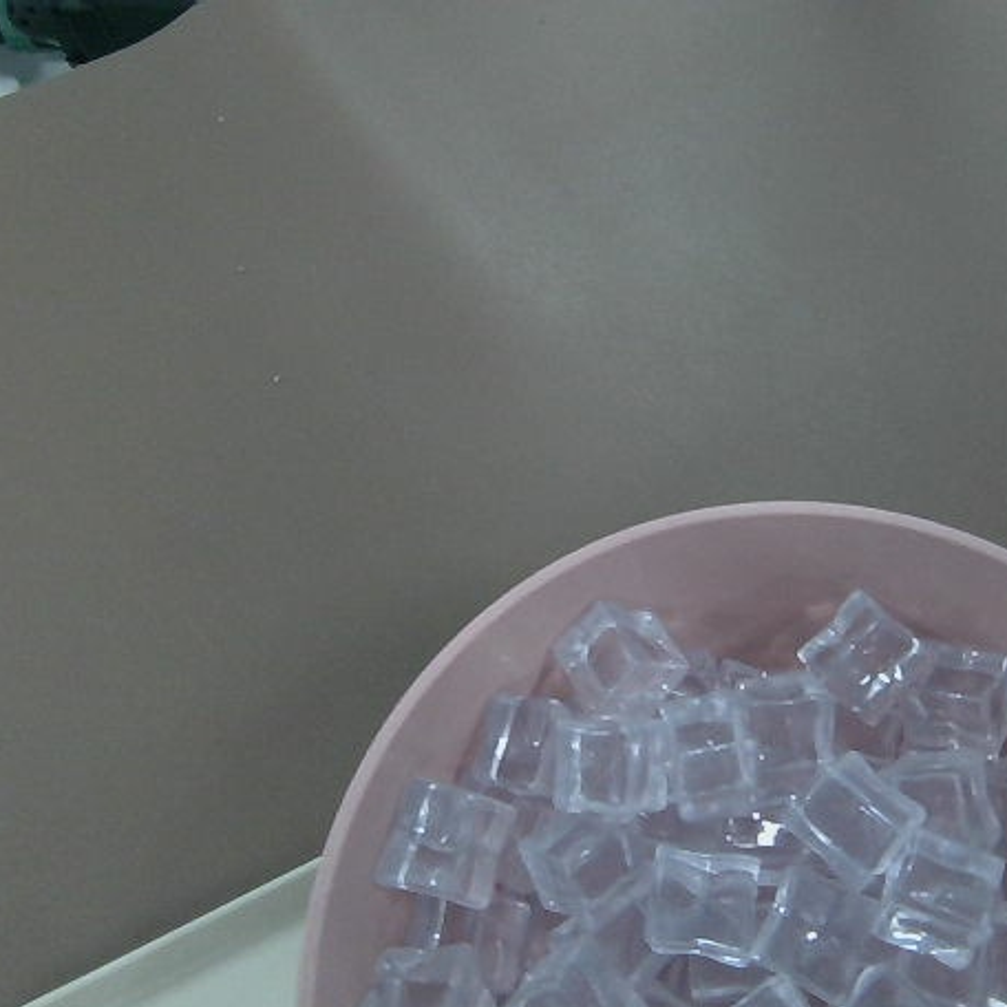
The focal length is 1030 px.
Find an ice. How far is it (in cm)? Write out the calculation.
Location: (447, 840)
Endpoints: (393, 827), (497, 860)
Apparent size = √((497 − 393)² + (860 − 827)²) = 109 px
Actual size ≈ 2.5 cm
Distance = focal length × actual size ÷ apparent size = 1030 × 2.5 ÷ 109 = 23.6 cm
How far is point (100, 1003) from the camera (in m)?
0.282
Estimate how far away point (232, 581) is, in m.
0.343
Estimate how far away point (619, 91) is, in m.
0.443
